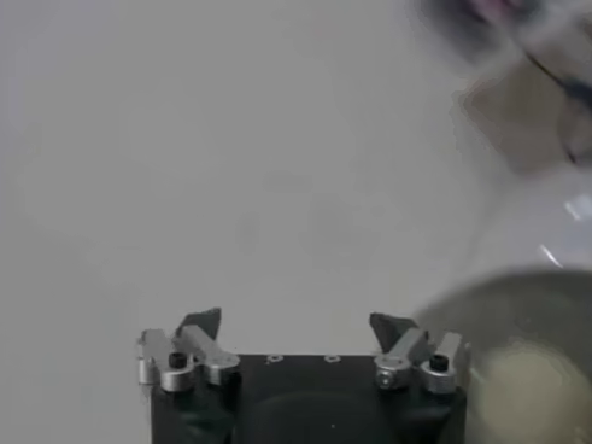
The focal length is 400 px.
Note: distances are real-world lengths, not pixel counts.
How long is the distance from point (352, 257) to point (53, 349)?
45.5 centimetres

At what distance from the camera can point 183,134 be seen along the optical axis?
1.962 feet

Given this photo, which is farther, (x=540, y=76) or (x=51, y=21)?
(x=540, y=76)

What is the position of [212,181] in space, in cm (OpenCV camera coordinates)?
(-12.8, -6.2, 60.1)

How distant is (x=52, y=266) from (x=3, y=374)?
5.48 inches

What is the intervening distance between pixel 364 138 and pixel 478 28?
435mm

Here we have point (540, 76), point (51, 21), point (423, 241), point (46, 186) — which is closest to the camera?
point (46, 186)

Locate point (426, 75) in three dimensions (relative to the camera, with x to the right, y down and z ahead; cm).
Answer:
(26.3, -29.8, 81.9)

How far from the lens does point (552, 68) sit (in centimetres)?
79.7

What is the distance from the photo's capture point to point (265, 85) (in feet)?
2.187

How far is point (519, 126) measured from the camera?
2.861 feet

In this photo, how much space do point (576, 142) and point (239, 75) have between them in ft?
2.345

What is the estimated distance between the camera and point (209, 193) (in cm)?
59.5

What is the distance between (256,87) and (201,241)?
10.84 inches

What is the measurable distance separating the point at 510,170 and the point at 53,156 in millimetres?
856

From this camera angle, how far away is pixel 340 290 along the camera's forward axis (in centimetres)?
65.3

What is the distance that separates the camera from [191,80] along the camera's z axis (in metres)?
0.619

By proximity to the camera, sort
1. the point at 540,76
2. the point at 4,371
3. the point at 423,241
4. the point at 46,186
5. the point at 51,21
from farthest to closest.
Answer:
the point at 540,76 → the point at 423,241 → the point at 51,21 → the point at 46,186 → the point at 4,371

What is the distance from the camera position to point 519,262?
2.594 feet

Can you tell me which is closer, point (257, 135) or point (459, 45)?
point (257, 135)

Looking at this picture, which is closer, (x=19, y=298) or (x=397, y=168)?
(x=19, y=298)

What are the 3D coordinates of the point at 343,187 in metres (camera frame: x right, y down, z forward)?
(0.080, -0.059, 0.689)

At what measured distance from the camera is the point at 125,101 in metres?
0.575
